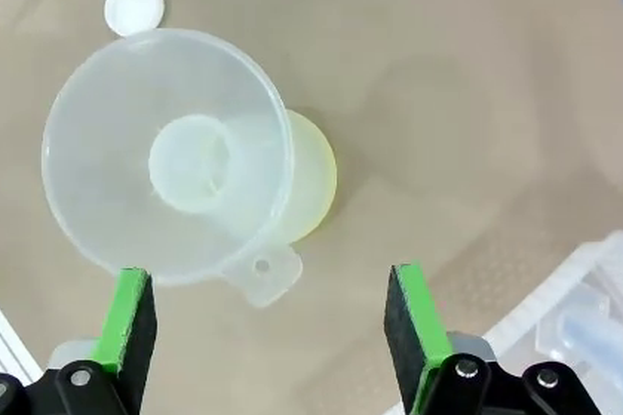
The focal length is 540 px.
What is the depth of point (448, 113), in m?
0.385
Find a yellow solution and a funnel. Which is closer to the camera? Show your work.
Yellow solution: pixel (315, 180), depth ≈ 37.4 cm
Funnel: pixel (172, 163), depth ≈ 25.9 cm
Depths: 25.9 < 37.4
Answer: funnel
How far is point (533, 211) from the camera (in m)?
0.361
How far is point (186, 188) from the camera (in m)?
0.256
